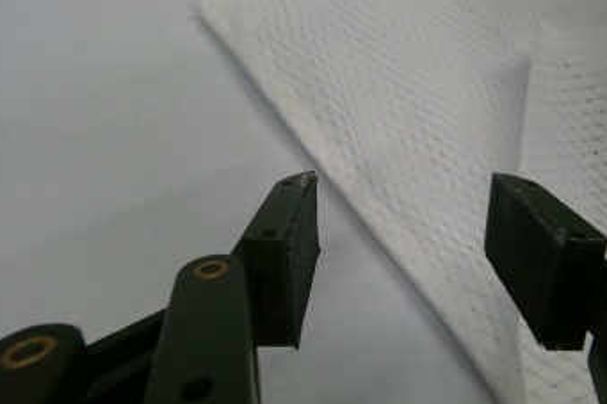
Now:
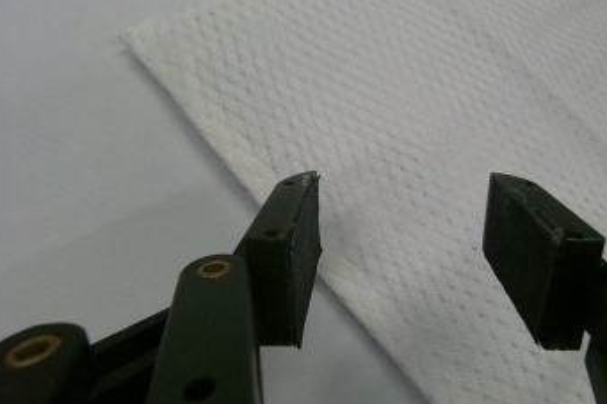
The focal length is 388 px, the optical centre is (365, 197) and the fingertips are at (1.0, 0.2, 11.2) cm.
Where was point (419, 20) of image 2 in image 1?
[441, 14]
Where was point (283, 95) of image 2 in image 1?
[325, 61]
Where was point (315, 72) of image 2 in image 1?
[352, 47]
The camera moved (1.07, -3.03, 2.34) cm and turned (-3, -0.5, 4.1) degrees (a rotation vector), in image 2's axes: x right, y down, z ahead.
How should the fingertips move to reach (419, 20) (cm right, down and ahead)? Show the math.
Same point in image 1: (441, 14)
Lens distortion: small
Without the rotation = (441, 14) rotated by (3, 0.5, -4.1) degrees = (432, -17)
Parallax in y = -17 - 20 = -37 px
Pixels from centre = -17 - 197 = -214 px
Depth = (focal length × move down - pixels from centre × move ahead) / parallax = (388 × (-3.03) - (-214) × 2.34) / (-37) = (-1175.64 - (-500.76)) / (-37) = -674.88 / (-37) = 18.2 cm
Right of the camera = (x - centre x) × depth / focal length = (419 - 365) × 18.2 / 388 = 2.5 cm
Down from the camera = (y - centre y) × depth / focal length = (20 - 197) × 18.2 / 388 = -8.3 cm
Offset = (right, down, depth) - fingertips = (2.5, -8.3, 18.2) - (1.0, 0.2, 11.2) = (1.5, -8.5, 7.0) cm
Between the fingers? no
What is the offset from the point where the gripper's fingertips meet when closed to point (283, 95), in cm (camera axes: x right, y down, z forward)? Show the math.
Same point in image 1: (325, 61)
Lens distortion: small
Without the rotation = (325, 61) rotated by (3, 0.5, -4.1) degrees = (317, 41)
Parallax in y = 41 - 95 = -54 px
Pixels from centre = 41 - 197 = -156 px
Depth = (focal length × move down - pixels from centre × move ahead) / parallax = (388 × (-3.03) - (-156) × 2.34) / (-54) = (-1175.64 - (-365.04)) / (-54) = -810.6 / (-54) = 15.0 cm
Right of the camera = (x - centre x) × depth / focal length = (283 - 365) × 15.0 / 388 = -3.2 cm
Down from the camera = (y - centre y) × depth / focal length = (95 - 197) × 15.0 / 388 = -3.9 cm
Offset = (right, down, depth) - fingertips = (-3.2, -3.9, 15.0) - (1.0, 0.2, 11.2) = (-4.2, -4.1, 3.8) cm
Between the fingers? no
